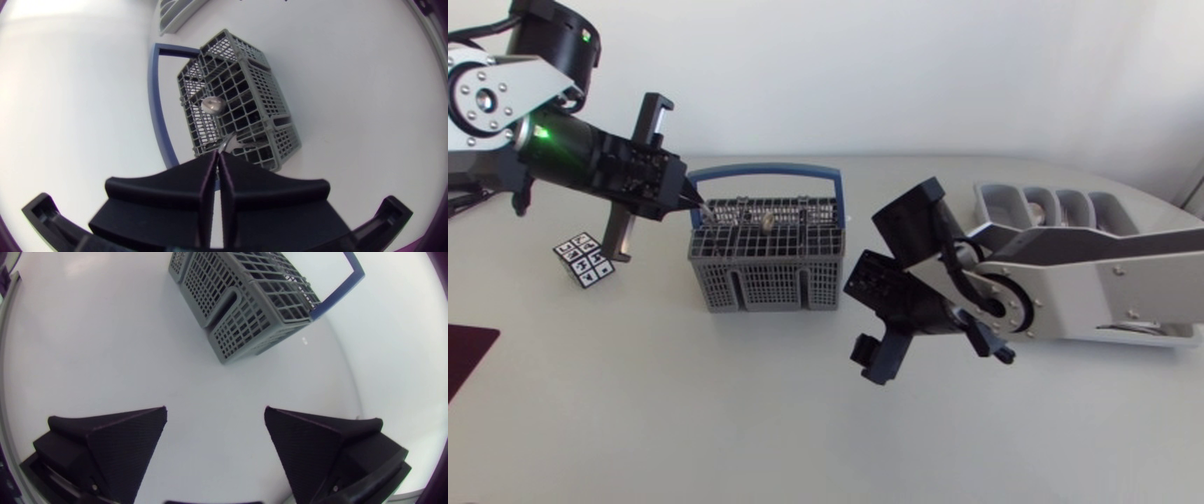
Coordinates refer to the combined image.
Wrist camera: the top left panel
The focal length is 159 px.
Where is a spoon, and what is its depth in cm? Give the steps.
Position in the image: (212, 105)
Edge pixels: (201, 105), (225, 105)
Size in the image = 225 − 201 = 24 px
Physical size ≈ 3.4 cm
Depth = focal length × physical size ÷ size in the image = 159 × 3.4 ÷ 24 = 22.5 cm
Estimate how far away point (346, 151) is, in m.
0.197
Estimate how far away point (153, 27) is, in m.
0.705
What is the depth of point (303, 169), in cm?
25.1
